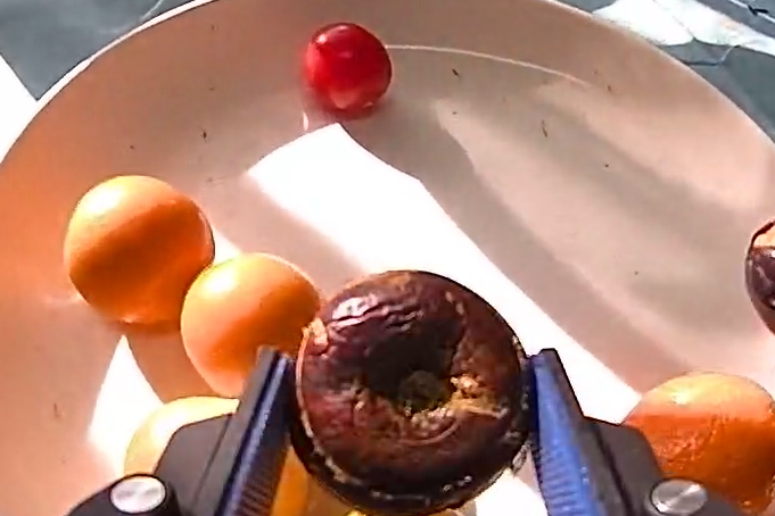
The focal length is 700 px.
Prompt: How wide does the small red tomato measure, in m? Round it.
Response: 0.03 m

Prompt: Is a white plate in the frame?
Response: yes

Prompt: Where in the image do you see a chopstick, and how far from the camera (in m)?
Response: not found

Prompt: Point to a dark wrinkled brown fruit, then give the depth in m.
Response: (412, 409), 0.11 m

